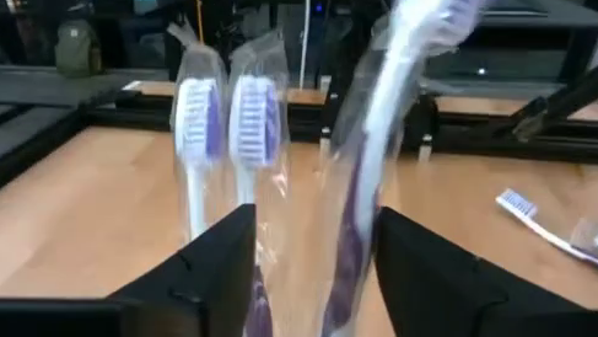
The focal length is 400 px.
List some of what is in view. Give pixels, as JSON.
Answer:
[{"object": "purple-handled wrapped toothbrush", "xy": [420, 14]}]

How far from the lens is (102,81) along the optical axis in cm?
304.4

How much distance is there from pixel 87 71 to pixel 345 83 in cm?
329.0

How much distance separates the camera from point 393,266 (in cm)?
9.1

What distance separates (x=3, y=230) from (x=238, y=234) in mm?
334

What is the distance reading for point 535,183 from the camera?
39.6 cm

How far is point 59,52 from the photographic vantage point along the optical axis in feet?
10.16

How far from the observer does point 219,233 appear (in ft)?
0.28

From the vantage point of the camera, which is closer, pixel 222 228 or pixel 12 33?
pixel 222 228

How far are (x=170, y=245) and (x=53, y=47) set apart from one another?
12.304ft

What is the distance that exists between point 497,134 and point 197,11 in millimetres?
2036

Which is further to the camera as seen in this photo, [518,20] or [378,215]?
[518,20]

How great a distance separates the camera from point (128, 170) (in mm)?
406

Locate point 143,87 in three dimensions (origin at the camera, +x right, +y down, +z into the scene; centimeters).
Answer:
(-24.5, -12.6, 60.5)

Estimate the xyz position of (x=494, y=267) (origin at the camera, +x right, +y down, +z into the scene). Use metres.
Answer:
(0.035, 0.018, 0.074)

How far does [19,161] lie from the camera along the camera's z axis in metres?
0.40

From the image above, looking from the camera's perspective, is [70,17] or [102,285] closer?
[102,285]

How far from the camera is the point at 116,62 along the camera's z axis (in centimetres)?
322.0
